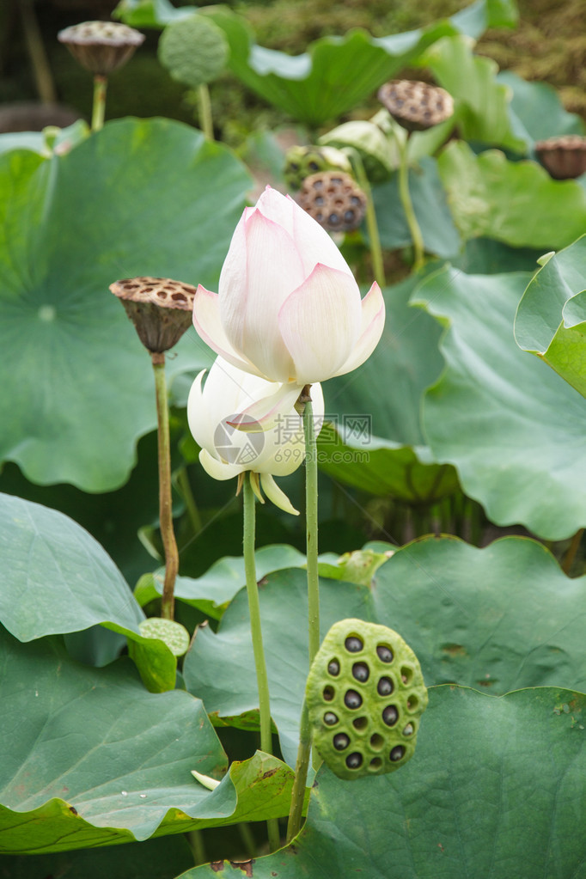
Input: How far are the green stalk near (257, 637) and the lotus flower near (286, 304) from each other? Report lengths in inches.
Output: Straight line: 12.1 in.
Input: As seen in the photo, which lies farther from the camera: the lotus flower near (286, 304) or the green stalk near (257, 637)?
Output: The green stalk.
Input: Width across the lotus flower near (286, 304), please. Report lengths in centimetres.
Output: Around 12.3 cm, I'd say.
